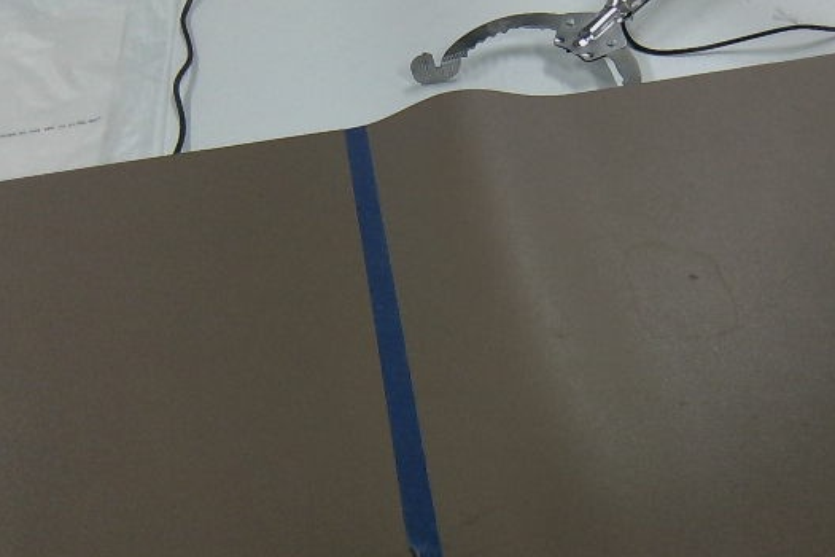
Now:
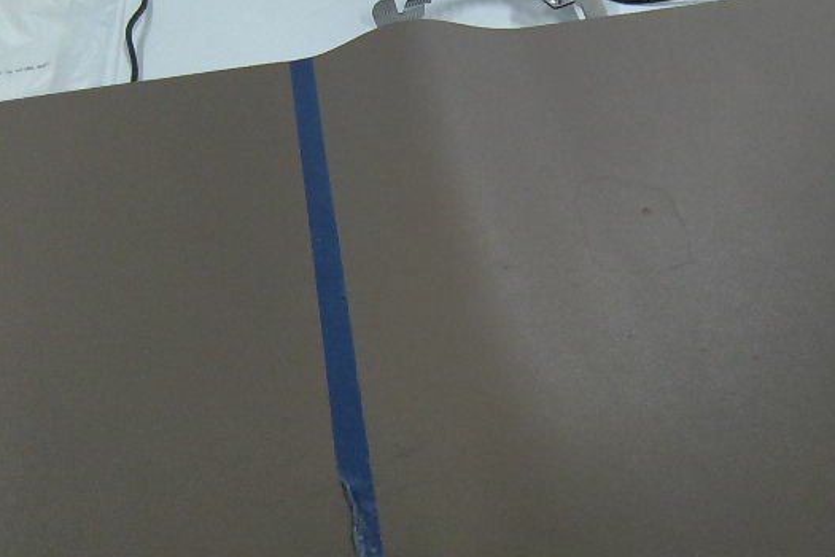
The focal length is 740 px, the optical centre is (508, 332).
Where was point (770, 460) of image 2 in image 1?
[822, 527]
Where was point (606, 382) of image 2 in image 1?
[661, 449]
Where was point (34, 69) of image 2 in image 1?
[86, 123]
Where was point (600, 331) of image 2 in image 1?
[653, 398]
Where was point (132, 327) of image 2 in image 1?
[206, 394]
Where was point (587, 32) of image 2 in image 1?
[628, 98]
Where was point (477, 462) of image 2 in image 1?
[540, 528]
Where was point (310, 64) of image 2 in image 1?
[364, 133]
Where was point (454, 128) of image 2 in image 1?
[505, 195]
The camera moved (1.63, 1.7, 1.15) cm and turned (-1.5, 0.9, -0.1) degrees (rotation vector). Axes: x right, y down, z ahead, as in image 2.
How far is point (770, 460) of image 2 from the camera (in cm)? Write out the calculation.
Match in image 1: (822, 527)
Lens distortion: small
Corrected for the turn = (822, 527) rotated by (1.5, -0.9, 0.1) degrees = (806, 506)
Shift in y = 506 - 460 = 46 px
Pixels from centre = 506 - 332 = 174 px
Depth = (focal length * move down - pixels from centre * move ahead) / shift = (740 * 1.7 - 174 * 1.15) / 46 = (1258 - 200.1) / 46 = 1057.9 / 46 = 23.0 cm
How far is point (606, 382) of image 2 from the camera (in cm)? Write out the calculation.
Match in image 1: (661, 449)
Lens distortion: small
Corrected for the turn = (661, 449) rotated by (1.5, -0.9, 0.1) degrees = (648, 429)
Shift in y = 429 - 382 = 47 px
Pixels from centre = 429 - 332 = 97 px
Depth = (focal length * move down - pixels from centre * move ahead) / shift = (740 * 1.7 - 97 * 1.15) / 47 = (1258 - 111.55) / 47 = 1146.45 / 47 = 24.4 cm
